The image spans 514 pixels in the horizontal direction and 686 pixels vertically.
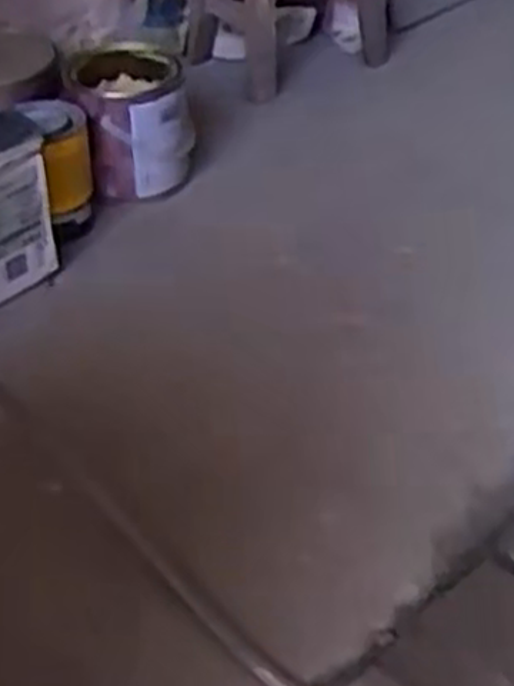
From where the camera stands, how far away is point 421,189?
1389mm

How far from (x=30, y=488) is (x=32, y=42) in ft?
2.166

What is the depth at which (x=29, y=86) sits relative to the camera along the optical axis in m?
1.296

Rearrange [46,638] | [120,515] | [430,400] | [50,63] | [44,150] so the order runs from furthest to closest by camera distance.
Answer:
[50,63]
[44,150]
[430,400]
[120,515]
[46,638]

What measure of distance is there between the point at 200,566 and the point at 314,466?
0.164m

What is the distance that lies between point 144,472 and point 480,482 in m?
0.331

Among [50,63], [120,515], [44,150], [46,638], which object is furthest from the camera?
[50,63]

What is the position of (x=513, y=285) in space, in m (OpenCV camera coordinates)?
(0.313, -0.069, 1.250)

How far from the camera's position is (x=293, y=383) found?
1.089 meters

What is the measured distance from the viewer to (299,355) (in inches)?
44.18

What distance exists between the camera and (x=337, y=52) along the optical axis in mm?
1802

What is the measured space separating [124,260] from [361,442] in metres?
0.421

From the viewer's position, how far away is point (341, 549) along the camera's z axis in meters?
0.919

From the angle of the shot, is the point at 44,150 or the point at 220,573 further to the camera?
the point at 44,150

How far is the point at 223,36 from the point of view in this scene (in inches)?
65.81

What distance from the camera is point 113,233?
132.2 cm

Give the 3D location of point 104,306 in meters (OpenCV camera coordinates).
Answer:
(-0.182, -0.043, 1.199)

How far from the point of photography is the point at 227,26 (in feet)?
5.424

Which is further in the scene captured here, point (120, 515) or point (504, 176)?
point (504, 176)

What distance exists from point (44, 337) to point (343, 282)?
0.366m

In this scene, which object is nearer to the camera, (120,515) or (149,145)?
(120,515)

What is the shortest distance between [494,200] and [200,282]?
1.376 ft

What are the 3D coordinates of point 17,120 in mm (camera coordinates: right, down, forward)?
(-269, -248, 1143)
